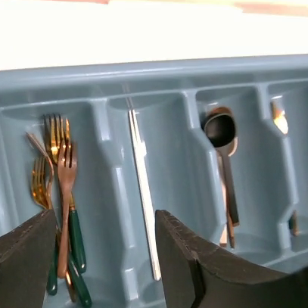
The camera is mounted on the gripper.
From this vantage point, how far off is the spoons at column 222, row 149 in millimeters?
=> Around 398 millimetres.
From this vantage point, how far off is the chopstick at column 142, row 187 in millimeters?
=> Around 394 millimetres.
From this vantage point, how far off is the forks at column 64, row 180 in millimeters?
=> Around 352 millimetres.
